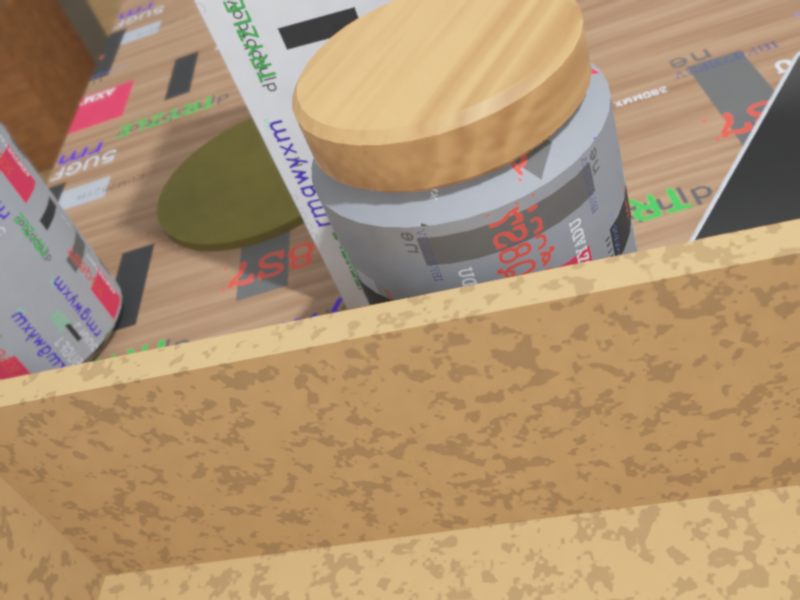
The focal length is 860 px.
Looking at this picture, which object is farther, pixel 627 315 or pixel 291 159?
pixel 291 159

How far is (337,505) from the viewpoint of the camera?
0.21 metres

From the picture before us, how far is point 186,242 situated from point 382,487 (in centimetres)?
18.3

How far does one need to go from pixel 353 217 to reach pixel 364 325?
0.02 metres

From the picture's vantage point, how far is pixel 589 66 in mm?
174

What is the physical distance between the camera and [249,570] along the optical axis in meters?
0.23

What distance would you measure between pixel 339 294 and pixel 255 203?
0.08 metres

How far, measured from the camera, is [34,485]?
21.2 cm

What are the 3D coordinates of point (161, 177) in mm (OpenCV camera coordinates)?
(-113, -58, 408)

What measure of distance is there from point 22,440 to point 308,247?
0.493 feet

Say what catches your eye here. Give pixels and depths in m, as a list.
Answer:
- jar [463,144]: 0.159 m

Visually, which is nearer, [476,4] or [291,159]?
[476,4]

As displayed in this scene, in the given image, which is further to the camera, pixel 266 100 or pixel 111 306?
pixel 111 306

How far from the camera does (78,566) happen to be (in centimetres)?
23.1

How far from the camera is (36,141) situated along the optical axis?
2528 mm

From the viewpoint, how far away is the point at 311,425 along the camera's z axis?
19.0cm

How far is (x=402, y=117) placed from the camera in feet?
0.53

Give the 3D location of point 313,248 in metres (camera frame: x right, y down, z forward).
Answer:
(-0.033, -0.020, 0.328)
